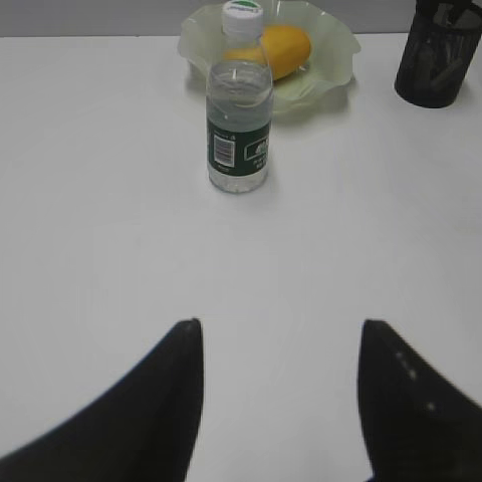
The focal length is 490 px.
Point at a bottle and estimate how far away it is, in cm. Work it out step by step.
Location: (239, 84)
Edge pixels: (207, 96), (272, 96)
Size in pixels = 272 - 207 = 65 px
Physical size ≈ 5.3 cm
Distance = focal length * physical size / size in pixels = 490 * 5.3 / 65 = 40.0 cm
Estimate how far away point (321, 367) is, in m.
0.355
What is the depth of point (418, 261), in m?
0.427
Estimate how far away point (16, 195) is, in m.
0.448
